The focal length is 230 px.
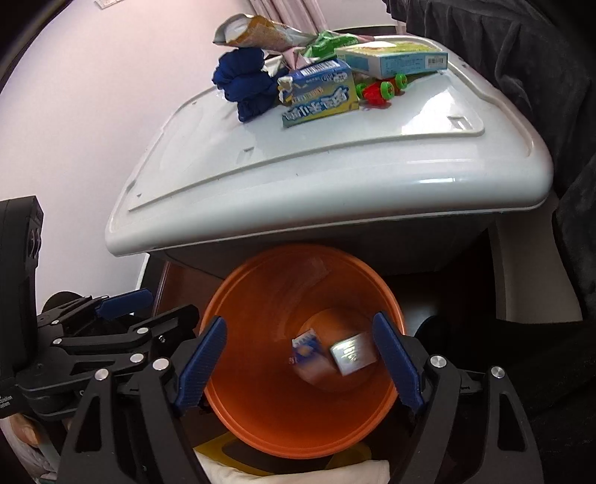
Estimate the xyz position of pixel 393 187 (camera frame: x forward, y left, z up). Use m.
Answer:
(0.145, -0.065, 0.048)

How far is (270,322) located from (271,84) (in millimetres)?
342

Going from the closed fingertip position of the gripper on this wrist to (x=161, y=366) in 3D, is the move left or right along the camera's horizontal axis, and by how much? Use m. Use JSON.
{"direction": "left", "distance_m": 0.052}

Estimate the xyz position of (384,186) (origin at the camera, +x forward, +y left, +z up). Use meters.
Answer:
(0.148, -0.060, 0.050)

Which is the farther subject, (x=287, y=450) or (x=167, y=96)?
(x=167, y=96)

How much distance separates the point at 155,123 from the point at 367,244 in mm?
861

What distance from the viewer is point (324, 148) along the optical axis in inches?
7.34

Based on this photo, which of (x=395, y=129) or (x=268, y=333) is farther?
(x=268, y=333)

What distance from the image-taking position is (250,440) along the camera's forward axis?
0.612ft

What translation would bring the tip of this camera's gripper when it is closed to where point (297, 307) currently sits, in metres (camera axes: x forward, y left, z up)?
(0.227, 0.005, -0.044)

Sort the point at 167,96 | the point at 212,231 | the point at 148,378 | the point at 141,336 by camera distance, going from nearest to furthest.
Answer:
the point at 148,378 → the point at 141,336 → the point at 212,231 → the point at 167,96

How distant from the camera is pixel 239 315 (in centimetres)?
29.4

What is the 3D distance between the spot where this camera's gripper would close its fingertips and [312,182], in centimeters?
10.5

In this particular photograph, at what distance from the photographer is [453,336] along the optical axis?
1.091 feet

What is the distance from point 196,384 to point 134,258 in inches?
29.79

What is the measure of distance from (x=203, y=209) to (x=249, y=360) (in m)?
0.231

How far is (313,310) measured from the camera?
1.202 ft

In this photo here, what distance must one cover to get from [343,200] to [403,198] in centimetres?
4.3

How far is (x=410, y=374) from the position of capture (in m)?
0.068

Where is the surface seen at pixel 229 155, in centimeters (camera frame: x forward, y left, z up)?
(23.8, 8.2, 11.8)

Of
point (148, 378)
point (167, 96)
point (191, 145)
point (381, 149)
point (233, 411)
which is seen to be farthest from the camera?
point (167, 96)

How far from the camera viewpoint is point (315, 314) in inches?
14.56

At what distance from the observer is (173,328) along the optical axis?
119 mm

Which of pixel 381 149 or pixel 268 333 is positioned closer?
pixel 381 149

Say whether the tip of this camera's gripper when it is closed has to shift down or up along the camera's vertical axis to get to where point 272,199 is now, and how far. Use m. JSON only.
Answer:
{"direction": "up", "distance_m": 0.083}

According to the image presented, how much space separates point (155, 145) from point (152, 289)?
504 mm

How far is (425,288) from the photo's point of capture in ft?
1.390
